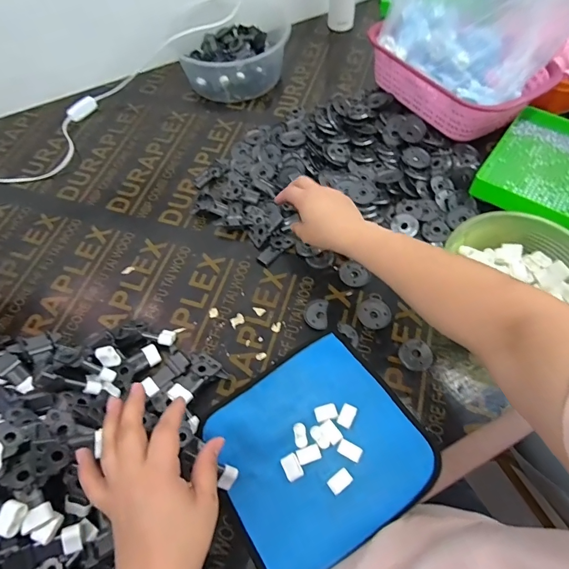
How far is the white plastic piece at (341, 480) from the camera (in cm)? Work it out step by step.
Edge pixels: (330, 490), (349, 473)
True size ≈ 2.8 cm
Size in the image = √((349 - 330)² + (490 - 473)²) = 25 px
Focal length ≈ 370 px
Depth = focal length · true size / size in the image = 370 · 2.8 / 25 = 41.4 cm
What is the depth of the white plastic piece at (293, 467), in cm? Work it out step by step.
Edge pixels: (286, 455), (297, 479)
True size ≈ 2.9 cm
Size in the image = √((297 - 286)² + (479 - 455)²) = 26 px
Depth = focal length · true size / size in the image = 370 · 2.9 / 26 = 41.3 cm
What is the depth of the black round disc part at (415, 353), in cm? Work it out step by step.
Edge pixels: (398, 355), (433, 355)
True size ≈ 4.5 cm
Size in the image = 433 - 398 = 35 px
Depth = focal length · true size / size in the image = 370 · 4.5 / 35 = 47.6 cm
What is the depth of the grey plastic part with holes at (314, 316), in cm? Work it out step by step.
Edge pixels: (316, 299), (316, 330)
True size ≈ 4.2 cm
Size in the image = 330 - 299 = 31 px
Depth = focal length · true size / size in the image = 370 · 4.2 / 31 = 50.1 cm
